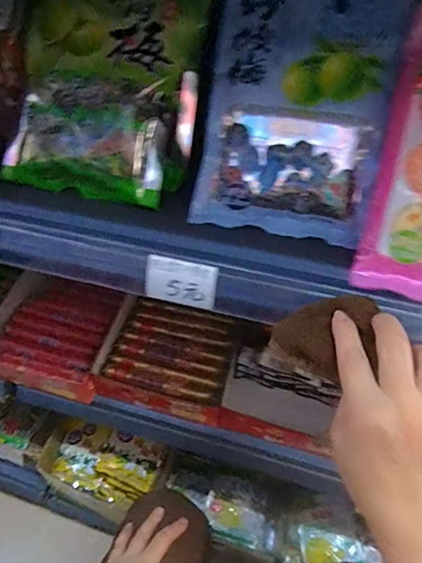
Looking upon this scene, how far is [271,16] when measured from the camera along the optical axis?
0.41 m

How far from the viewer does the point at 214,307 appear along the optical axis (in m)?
0.40

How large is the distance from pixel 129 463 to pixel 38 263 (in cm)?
55.8

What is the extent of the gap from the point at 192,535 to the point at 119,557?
0.15m

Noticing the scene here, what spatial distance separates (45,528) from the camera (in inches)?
40.84

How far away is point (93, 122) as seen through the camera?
0.41 metres

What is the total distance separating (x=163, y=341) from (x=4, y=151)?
0.38 metres

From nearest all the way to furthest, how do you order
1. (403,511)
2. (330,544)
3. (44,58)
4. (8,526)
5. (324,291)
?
(403,511) < (324,291) < (44,58) < (330,544) < (8,526)

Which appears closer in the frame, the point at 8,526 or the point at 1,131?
the point at 1,131

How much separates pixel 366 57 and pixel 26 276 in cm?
59.4

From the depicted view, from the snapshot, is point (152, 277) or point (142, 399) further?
point (142, 399)

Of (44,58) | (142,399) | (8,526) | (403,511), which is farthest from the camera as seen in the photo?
(8,526)

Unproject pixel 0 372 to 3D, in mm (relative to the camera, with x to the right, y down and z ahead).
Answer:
(-333, 144, 681)

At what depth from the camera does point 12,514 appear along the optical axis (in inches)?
40.02

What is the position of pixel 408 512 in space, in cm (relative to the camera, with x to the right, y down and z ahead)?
(12.2, 14.3, 28.1)

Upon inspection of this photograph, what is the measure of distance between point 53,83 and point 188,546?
0.63 m

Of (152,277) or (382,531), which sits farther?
(152,277)

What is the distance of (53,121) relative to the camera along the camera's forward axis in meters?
0.42

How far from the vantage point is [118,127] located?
40.8cm

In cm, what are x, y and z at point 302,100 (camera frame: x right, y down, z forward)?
(8.4, -16.7, 40.9)

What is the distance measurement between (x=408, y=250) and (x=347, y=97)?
0.15m

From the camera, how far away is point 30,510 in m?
1.03

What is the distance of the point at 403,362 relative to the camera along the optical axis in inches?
11.66
